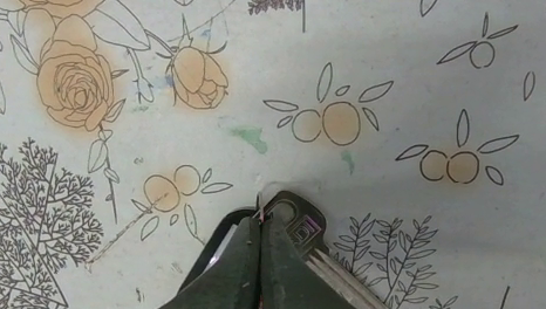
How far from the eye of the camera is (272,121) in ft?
0.493

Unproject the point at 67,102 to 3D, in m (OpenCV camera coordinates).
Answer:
(-0.065, -0.016, 0.159)

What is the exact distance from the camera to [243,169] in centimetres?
15.5

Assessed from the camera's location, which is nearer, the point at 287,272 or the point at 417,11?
the point at 287,272

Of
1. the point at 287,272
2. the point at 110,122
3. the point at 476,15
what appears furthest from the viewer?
the point at 110,122

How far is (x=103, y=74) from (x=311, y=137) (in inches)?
2.60

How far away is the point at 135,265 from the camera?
0.170m

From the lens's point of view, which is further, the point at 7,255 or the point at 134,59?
the point at 7,255

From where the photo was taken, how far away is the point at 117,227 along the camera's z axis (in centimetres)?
16.7

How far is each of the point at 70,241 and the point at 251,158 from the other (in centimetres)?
7.1

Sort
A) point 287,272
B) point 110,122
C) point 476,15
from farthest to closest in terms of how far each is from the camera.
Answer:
point 110,122, point 476,15, point 287,272

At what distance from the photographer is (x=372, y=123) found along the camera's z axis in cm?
14.6

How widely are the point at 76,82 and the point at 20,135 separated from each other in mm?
28

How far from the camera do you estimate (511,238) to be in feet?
0.486

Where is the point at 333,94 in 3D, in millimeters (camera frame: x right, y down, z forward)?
(17, -17, 146)

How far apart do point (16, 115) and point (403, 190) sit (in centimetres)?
12.4

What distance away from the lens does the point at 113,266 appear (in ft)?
0.562

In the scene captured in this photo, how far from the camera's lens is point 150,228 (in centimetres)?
16.6

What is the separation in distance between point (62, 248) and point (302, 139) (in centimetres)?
9.2

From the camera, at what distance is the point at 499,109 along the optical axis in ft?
0.458

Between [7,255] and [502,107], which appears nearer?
[502,107]

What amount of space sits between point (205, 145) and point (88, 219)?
0.050 meters

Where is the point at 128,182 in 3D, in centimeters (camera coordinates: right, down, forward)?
(-4.7, 0.9, 16.2)
